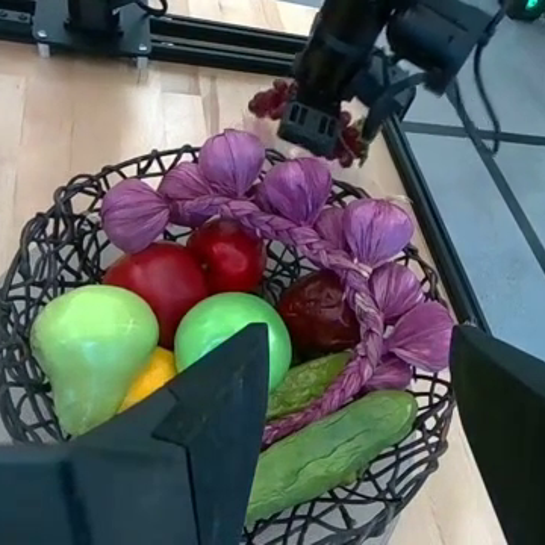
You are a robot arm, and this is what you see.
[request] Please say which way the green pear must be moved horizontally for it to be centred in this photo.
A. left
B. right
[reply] B
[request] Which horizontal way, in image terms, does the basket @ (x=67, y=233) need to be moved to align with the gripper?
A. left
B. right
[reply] B
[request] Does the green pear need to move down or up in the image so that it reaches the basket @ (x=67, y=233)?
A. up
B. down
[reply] A
